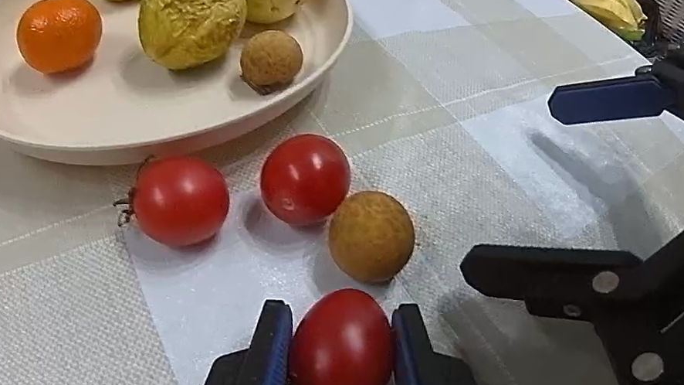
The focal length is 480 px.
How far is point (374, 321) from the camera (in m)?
0.116
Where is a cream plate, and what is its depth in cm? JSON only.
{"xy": [119, 110], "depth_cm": 20.5}
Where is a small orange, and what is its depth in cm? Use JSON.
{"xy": [59, 34], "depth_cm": 19.4}
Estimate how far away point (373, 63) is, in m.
0.256
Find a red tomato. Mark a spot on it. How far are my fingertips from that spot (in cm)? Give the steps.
Where the fingertips would meet: pixel (340, 316), depth ~ 13.1 cm
Red tomato: pixel (303, 180), depth ~ 16.1 cm
Forward = object depth - fingertip depth = 16.1 - 13.1 = 3.0 cm
Right of the fingertips ~ -1.2 cm
Down from the fingertips ~ -3.9 cm
Straight-line distance = sqrt(forward**2 + right**2 + down**2) = sqrt(3.0**2 + (-1.2)**2 + (-3.9)**2) = 5.1 cm
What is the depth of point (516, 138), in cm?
22.9
